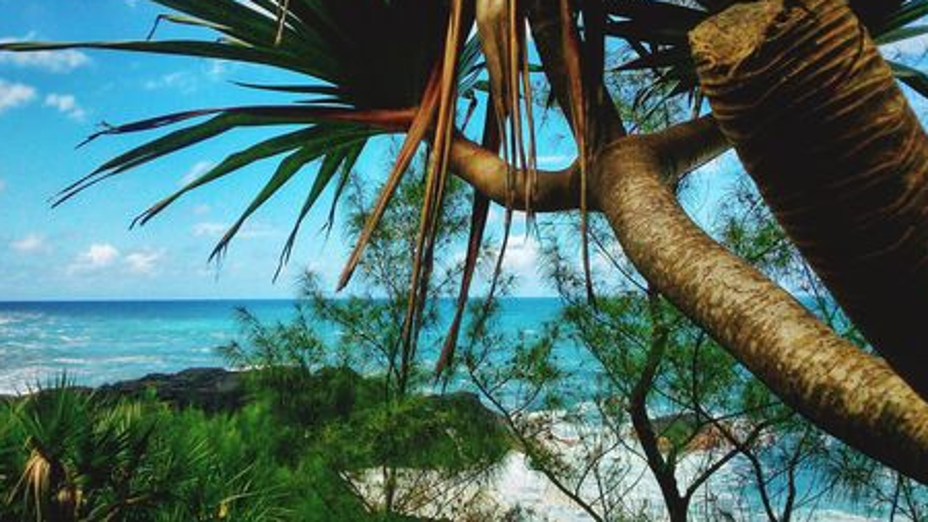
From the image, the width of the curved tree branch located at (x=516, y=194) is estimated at 10 cm.
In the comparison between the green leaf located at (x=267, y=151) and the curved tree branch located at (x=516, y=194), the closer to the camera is the curved tree branch.
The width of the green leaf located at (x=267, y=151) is 5 cm.
